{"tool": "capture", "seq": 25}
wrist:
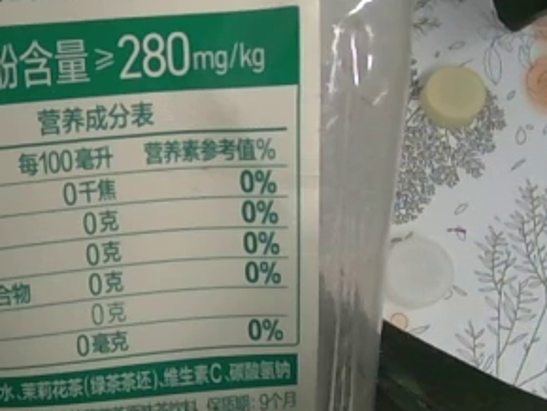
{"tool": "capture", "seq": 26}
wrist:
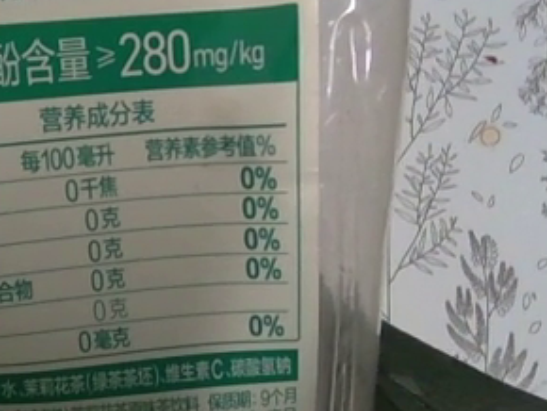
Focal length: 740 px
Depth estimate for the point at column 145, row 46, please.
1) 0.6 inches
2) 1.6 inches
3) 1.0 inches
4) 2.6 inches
4
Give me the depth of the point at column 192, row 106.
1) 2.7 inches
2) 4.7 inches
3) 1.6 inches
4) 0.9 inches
1
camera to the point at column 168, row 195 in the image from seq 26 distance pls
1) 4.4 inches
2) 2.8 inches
2
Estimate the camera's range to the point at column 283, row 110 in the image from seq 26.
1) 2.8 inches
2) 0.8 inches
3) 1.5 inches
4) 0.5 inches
1
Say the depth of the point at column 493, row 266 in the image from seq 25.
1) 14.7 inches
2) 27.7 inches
1
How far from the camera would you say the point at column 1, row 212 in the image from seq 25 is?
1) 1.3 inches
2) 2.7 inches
2
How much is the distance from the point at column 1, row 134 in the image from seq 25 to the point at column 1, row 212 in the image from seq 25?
0.3 inches
